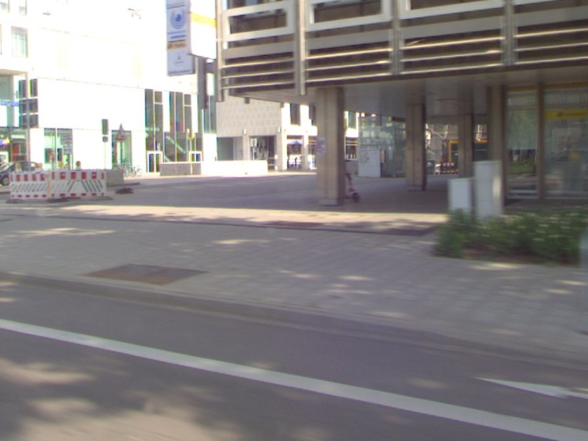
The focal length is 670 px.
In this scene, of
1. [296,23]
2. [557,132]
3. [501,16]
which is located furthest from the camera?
[557,132]

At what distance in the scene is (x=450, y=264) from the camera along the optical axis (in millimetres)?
9574

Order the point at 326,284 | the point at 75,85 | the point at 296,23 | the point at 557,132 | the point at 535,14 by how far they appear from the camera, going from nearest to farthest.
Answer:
the point at 326,284, the point at 535,14, the point at 296,23, the point at 557,132, the point at 75,85

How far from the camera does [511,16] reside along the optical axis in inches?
567

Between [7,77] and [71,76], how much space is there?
7.27 meters

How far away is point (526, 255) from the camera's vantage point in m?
10.0

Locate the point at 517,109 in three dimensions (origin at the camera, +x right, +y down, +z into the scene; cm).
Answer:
(606, -293, 1859)

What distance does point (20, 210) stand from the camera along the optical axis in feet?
63.4

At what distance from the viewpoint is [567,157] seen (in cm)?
1824

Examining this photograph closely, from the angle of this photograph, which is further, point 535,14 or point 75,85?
point 75,85

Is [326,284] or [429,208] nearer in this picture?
[326,284]

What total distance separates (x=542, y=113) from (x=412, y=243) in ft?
28.7

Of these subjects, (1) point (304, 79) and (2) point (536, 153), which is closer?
(1) point (304, 79)

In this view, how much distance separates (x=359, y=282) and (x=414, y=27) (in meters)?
8.87

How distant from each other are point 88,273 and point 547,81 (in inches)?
543

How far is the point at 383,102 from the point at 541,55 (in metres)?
8.59

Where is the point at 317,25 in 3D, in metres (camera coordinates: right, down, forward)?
(0.57, -4.65, 16.46)

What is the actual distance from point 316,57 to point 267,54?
4.64 ft

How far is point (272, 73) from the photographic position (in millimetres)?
17121

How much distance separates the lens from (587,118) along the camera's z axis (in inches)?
700

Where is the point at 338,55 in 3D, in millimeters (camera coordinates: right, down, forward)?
(1075, -3886, 16283)

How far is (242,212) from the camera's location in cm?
1720

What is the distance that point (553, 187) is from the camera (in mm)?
21851
